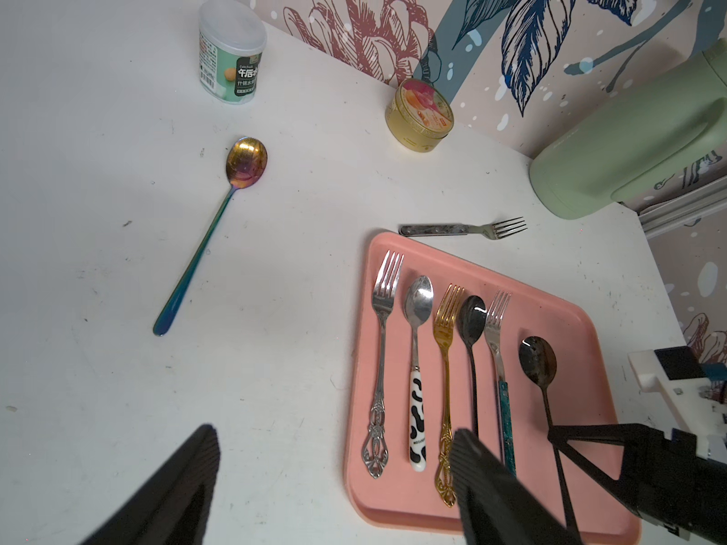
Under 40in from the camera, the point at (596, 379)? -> yes
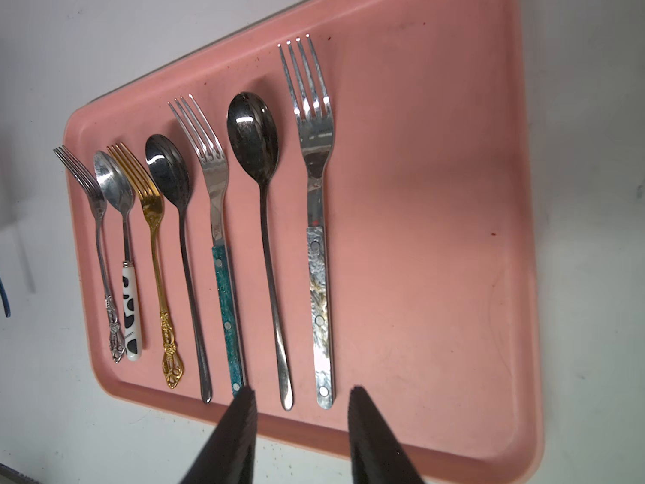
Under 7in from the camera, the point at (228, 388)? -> no
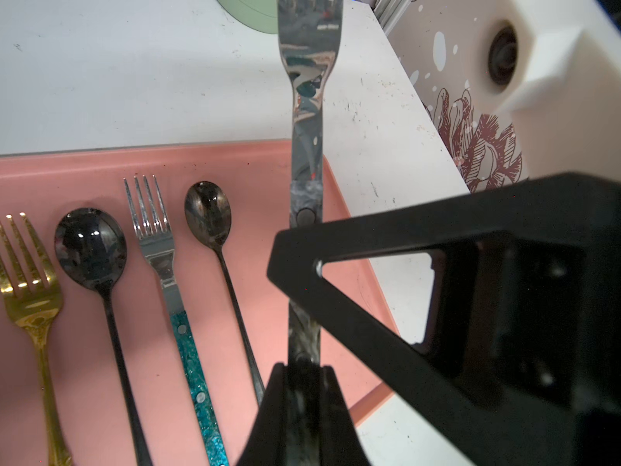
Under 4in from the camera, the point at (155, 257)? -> no
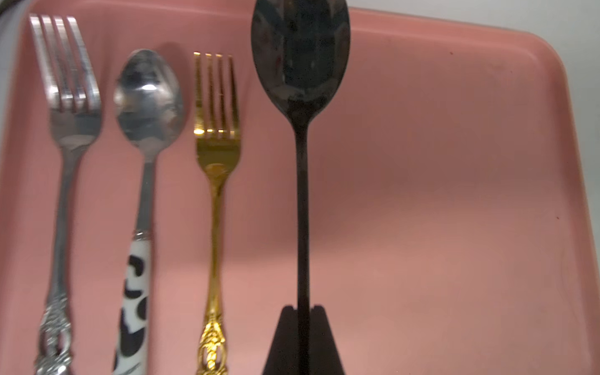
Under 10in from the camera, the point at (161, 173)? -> yes
